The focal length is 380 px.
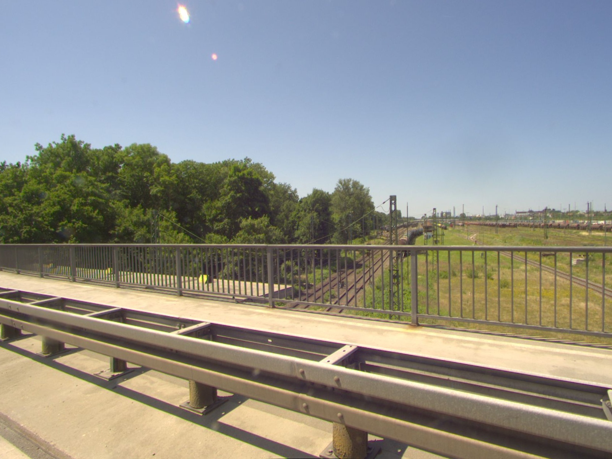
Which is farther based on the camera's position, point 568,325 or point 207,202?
point 207,202

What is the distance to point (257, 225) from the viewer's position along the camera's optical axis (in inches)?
2049

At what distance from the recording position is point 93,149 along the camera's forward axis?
65069mm

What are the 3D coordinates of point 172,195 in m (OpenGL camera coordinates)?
(-23.90, 5.78, -67.87)

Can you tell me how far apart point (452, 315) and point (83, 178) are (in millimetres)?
47373

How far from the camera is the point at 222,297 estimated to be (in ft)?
23.5

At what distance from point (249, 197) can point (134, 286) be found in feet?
213

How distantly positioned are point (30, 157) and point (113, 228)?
23665 millimetres

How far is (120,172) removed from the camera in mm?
75115

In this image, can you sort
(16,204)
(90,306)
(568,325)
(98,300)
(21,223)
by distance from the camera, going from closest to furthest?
(90,306) < (98,300) < (568,325) < (21,223) < (16,204)

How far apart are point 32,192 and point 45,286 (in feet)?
136

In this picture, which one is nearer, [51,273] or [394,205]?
[51,273]

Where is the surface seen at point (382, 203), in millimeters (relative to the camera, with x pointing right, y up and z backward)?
(4747, 1545, -23137)

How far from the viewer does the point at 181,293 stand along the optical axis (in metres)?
7.40

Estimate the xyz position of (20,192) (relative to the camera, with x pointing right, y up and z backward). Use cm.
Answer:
(-3142, 392, -4200)

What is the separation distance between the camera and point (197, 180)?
7238cm

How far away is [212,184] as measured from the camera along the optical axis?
76.3m

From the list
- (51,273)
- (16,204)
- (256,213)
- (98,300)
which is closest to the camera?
(98,300)

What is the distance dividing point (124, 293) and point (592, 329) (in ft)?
122

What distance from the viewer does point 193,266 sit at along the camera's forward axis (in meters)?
7.14

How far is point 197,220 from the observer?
69.1 metres

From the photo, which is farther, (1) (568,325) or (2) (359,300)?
(2) (359,300)

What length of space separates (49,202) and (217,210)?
1172 inches
